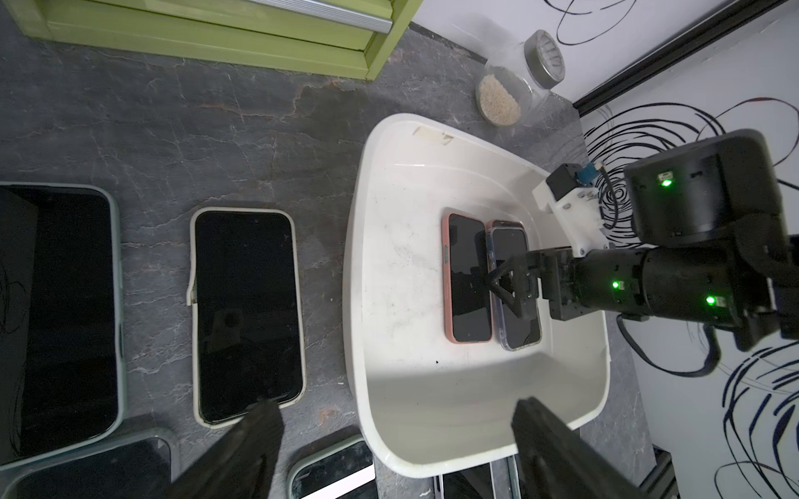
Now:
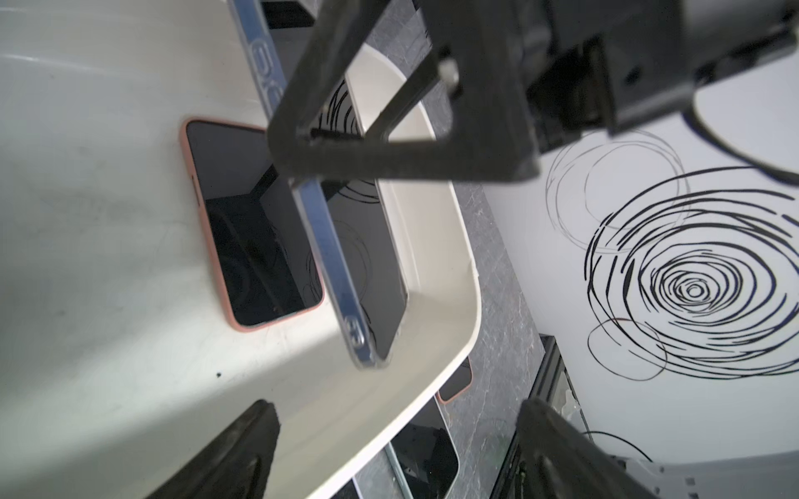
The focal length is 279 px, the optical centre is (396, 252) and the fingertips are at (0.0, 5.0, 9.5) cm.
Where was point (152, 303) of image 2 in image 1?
[419, 311]
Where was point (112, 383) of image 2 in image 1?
[401, 346]
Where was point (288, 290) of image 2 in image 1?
[476, 325]
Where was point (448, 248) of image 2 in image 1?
[587, 332]
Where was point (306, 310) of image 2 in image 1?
[481, 341]
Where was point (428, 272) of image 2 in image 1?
[563, 345]
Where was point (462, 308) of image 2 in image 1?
[590, 381]
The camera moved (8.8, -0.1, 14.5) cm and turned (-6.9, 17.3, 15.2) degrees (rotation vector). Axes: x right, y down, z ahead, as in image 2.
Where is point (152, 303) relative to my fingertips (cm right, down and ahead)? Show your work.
Same point in image 1: (419, 311)
Lens distortion: small
Corrected for the turn = (419, 311) rotated by (6.9, -17.3, -15.2) degrees = (345, 280)
Shift in x = 345 - 152 = 193 px
Pixels from centre = 345 - 396 = -51 px
Depth = (focal length × move right - pixels from centre × move ahead) / shift = (279 × 8.8 - (-51) × 14.5) / 193 = (2455.2 - (-739.5)) / 193 = 3194.7 / 193 = 16.6 cm
Right of the camera ≈ -14.6 cm
Down from the camera ≈ 2.9 cm
From the fingertips = (right, down, depth) - fingertips = (-14.6, 2.9, 16.6) - (0.0, 5.0, 9.5) = (-14.6, -2.1, 7.1) cm
Would closing now pinch that exact spot? no
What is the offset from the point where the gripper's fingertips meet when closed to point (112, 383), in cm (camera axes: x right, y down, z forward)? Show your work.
Same point in image 1: (401, 346)
Lens distortion: small
Corrected for the turn = (401, 346) rotated by (6.9, -17.3, -15.2) degrees = (337, 319)
Shift in x = 337 - 112 = 225 px
Pixels from centre = 337 - 396 = -59 px
Depth = (focal length × move right - pixels from centre × move ahead) / shift = (279 × 8.8 - (-59) × 14.5) / 225 = (2455.2 - (-855.5)) / 225 = 3310.7 / 225 = 14.7 cm
Right of the camera ≈ -15.0 cm
Down from the camera ≈ 6.5 cm
From the fingertips = (right, down, depth) - fingertips = (-15.0, 6.5, 14.7) - (0.0, 5.0, 9.5) = (-15.0, 1.5, 5.2) cm
Would closing now pinch that exact spot? no
